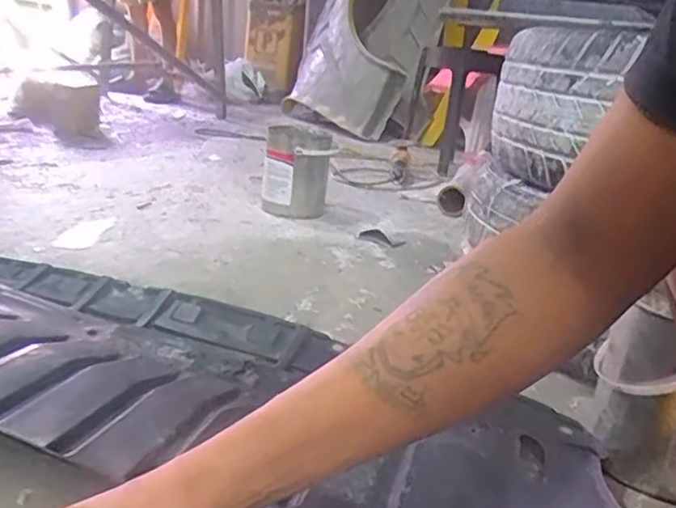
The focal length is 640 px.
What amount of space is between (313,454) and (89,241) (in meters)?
0.996

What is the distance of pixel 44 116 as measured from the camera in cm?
212.0

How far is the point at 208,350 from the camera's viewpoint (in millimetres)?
821

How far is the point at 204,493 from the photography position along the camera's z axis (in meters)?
0.322

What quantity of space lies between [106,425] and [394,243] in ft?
2.967

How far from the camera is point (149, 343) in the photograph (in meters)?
0.816

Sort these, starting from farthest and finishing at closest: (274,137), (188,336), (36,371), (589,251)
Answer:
(274,137) → (188,336) → (36,371) → (589,251)

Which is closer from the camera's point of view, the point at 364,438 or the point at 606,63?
the point at 364,438

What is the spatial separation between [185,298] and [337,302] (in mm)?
290

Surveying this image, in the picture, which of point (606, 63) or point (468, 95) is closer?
point (606, 63)

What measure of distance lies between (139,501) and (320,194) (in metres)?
1.344

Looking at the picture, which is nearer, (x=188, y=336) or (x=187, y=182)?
(x=188, y=336)

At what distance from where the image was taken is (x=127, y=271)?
3.676 feet

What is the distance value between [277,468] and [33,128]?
6.531 feet

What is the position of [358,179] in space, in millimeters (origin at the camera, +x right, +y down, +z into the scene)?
(67, -243, 2087)

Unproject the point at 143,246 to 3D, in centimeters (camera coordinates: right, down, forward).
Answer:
(-37.8, -1.5, 124.9)

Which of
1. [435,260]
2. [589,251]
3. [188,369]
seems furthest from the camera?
[435,260]

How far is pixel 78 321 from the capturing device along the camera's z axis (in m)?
0.846

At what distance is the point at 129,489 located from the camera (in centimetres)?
31.9

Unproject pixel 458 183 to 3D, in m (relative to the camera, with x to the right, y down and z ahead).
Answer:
(0.335, -0.196, 1.779)

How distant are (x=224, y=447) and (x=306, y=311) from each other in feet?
2.387

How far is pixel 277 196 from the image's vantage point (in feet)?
5.138

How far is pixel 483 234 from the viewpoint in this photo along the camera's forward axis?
1.060 m
